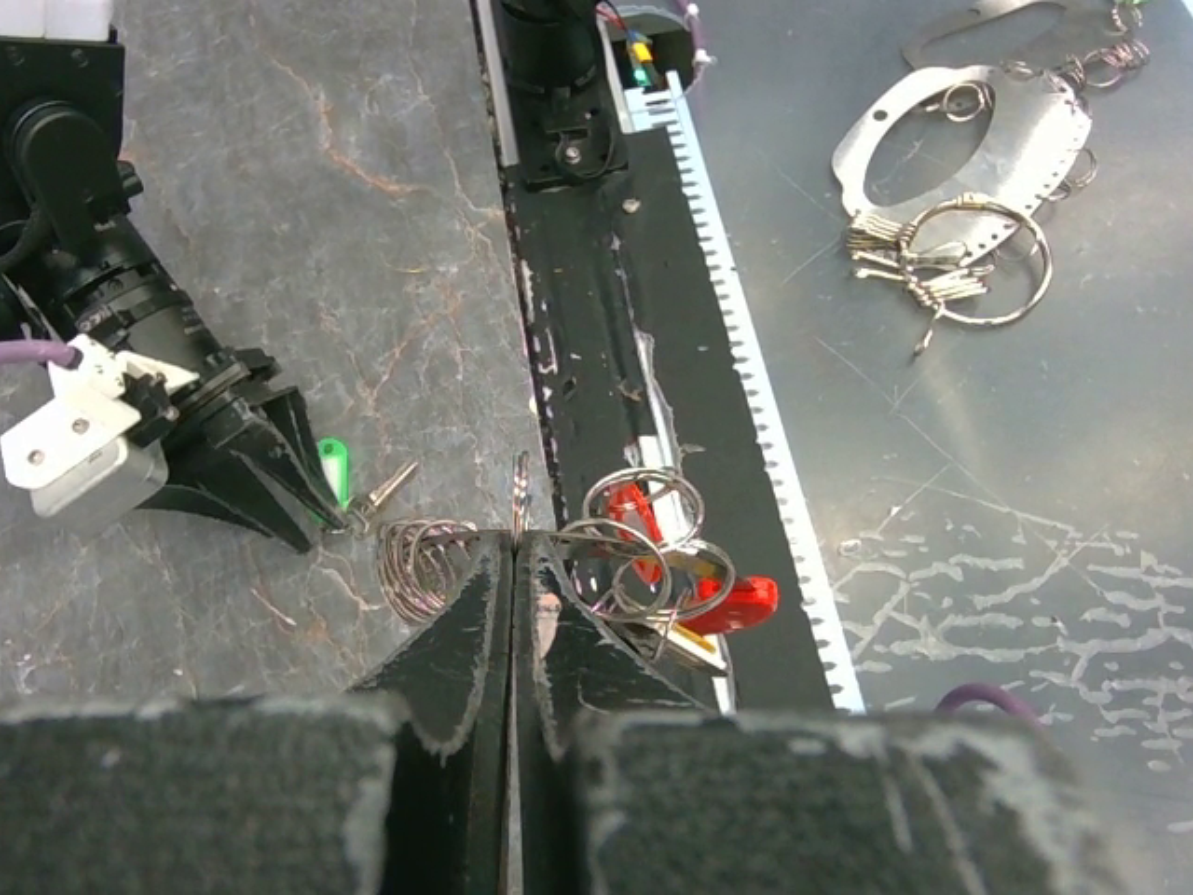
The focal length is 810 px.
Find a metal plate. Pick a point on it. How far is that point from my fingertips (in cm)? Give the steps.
Where the fingertips would meet: pixel (514, 551), depth ≈ 14.9 cm
Metal plate: pixel (1014, 168), depth ≈ 48.4 cm
Forward = object depth - fingertip depth = 48.4 - 14.9 = 33.5 cm
Right of the fingertips ≈ 29.8 cm
Down from the fingertips ≈ -18.9 cm
Total distance = √(forward² + right² + down²) = √(33.5² + 29.8² + (-18.9)²) = 48.7 cm
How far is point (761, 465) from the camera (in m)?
0.435
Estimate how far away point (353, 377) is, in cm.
48.7
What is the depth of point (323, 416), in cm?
47.8
